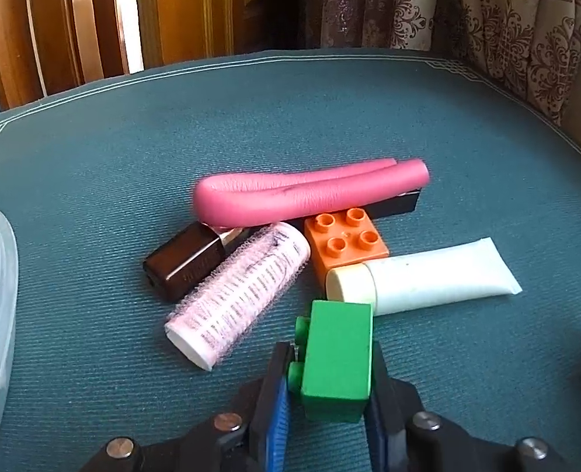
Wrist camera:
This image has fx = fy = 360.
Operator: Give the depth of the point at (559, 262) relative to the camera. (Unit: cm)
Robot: 17.5 cm
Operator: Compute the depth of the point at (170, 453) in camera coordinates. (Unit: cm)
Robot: 7.1 cm
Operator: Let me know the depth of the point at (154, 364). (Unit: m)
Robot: 0.138 m
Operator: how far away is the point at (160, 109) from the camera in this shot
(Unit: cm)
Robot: 31.4 cm
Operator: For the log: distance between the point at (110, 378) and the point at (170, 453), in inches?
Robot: 3.1 in
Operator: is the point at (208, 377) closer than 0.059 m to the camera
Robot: nope
